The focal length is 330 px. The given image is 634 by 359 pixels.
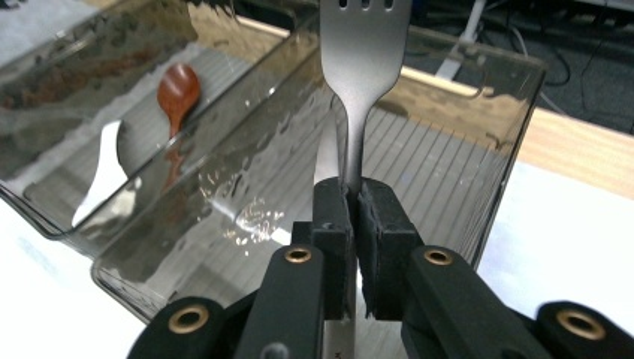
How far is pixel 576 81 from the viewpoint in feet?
4.212

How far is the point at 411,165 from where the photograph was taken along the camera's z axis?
26.5 centimetres

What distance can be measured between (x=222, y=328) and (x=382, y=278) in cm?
3.8

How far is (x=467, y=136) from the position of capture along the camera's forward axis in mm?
279

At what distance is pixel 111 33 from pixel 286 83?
200mm

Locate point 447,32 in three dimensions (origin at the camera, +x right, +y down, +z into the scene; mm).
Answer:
(600, -677, 1468)

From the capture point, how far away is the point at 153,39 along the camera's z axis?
333 millimetres

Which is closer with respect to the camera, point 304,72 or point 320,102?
point 304,72

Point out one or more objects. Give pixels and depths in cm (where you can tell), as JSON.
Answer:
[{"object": "silver fork", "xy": [364, 68]}, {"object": "reddish-brown spoon", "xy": [178, 90], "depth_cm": 31.1}]

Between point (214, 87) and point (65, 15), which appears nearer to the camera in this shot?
point (214, 87)

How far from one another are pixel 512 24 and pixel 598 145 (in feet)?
5.237

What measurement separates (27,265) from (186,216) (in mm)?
148

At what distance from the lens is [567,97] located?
4.073 feet

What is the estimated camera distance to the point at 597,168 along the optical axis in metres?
0.255

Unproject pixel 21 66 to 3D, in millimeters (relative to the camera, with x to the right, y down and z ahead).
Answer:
(-234, -91, 257)

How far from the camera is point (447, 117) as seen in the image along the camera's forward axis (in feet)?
0.924

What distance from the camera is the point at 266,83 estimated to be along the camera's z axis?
10.01 inches

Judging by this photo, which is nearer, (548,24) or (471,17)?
(471,17)
